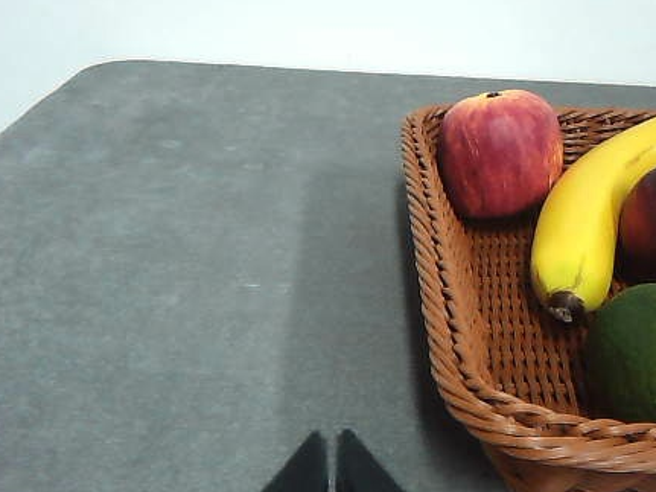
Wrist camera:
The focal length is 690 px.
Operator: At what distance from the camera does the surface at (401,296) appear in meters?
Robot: 0.37
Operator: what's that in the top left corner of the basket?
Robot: it's a red fruit that looks like an apple.
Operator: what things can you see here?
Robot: there's a wicker basket holding a red apple-like fruit, a banana, a dark reddish fruit and a dark green fruit, plus the dark gripper tips.
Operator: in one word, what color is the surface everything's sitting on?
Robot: gray
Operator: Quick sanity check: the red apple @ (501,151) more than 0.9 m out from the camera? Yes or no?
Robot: No
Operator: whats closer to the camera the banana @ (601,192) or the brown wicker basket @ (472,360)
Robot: brown wicker basket
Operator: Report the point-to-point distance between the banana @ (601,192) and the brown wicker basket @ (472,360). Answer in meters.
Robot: 0.18
